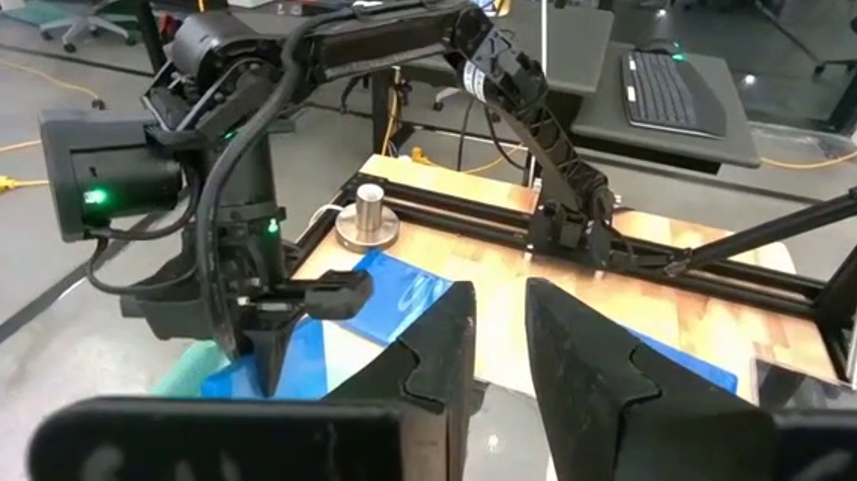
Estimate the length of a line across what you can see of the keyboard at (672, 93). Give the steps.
Actual size ≈ 21.4 cm
Endpoints: (623, 86), (717, 100)
Size in pixels = √((717 − 623)² + (100 − 86)²) = 95 px
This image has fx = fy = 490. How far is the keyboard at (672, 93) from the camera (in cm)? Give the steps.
Depth = focal length × actual size / size in pixels = 490 × 21.4 / 95 = 110.4 cm
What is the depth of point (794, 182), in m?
2.706
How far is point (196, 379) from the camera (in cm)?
51.6
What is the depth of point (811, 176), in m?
2.768
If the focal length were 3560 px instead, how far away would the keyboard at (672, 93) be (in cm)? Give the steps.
Depth = focal length × actual size / size in pixels = 3560 × 21.4 / 95 = 801.9 cm
